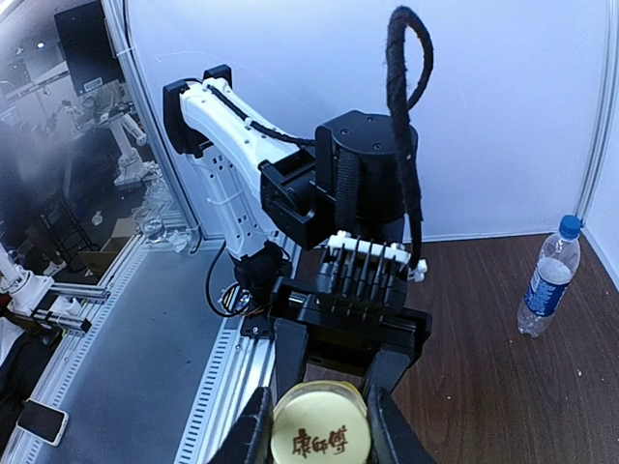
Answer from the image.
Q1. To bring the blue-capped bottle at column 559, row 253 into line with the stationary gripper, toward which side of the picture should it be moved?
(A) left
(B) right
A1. A

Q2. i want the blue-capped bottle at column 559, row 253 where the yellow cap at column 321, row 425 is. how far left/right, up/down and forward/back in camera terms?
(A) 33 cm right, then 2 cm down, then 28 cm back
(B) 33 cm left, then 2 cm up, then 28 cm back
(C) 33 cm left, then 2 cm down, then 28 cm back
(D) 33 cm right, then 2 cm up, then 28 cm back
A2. C

